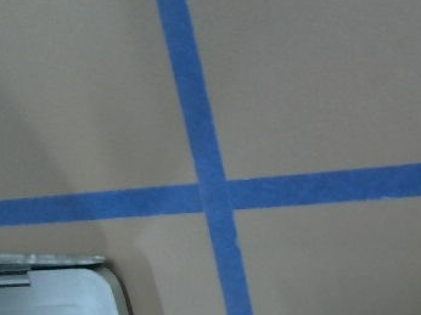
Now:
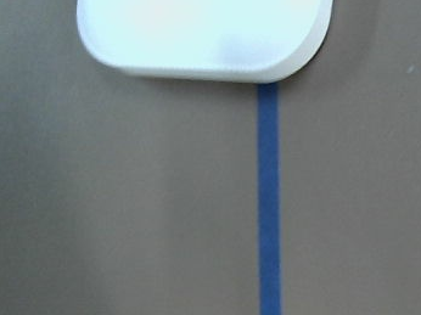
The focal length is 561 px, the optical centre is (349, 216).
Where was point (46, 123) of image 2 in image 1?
out of view
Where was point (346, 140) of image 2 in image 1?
out of view
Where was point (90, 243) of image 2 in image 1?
out of view
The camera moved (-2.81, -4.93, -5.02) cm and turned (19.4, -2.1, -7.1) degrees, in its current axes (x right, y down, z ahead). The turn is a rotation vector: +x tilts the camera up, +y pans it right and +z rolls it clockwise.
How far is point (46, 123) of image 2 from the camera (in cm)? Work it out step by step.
Match in image 1: out of view, so can't triangulate
Estimated depth ≈ 27.6 cm
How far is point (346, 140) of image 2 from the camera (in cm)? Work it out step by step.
Match in image 1: out of view, so can't triangulate
Estimated depth ≈ 24.0 cm
